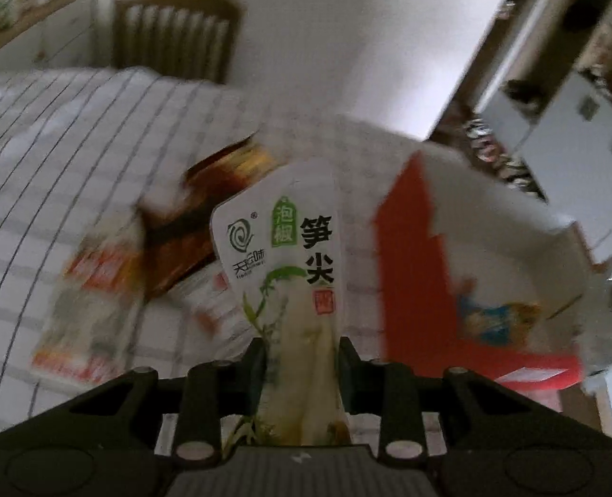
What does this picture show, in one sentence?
A black gripper is at a white pouch with green and black Chinese lettering, above a table with a checked cloth, several other packets and a red-and-white box.
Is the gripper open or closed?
The gripper is partly open, with the pouch between its fingers.
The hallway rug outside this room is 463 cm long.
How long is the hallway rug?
The hallway rug is 463 cm long.
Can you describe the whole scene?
A table covered with a white cloth with dark grid lines holds several blurry food packets on the left and an open red box with a white interior on the right. In front, a white pouch with Chinese lettering stands between the fingers of a black gripper. A slatted wooden chair back is visible behind the table.
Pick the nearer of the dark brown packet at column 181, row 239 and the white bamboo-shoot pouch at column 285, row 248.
white bamboo-shoot pouch
